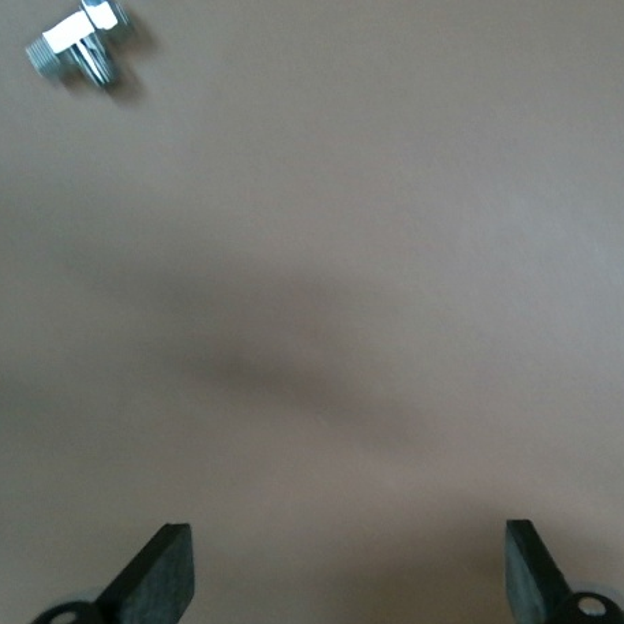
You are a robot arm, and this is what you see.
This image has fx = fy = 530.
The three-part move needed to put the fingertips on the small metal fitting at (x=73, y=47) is 16.4cm to the left, 21.0cm up and 14.6cm forward.
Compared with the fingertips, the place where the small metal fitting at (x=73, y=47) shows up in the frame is higher.
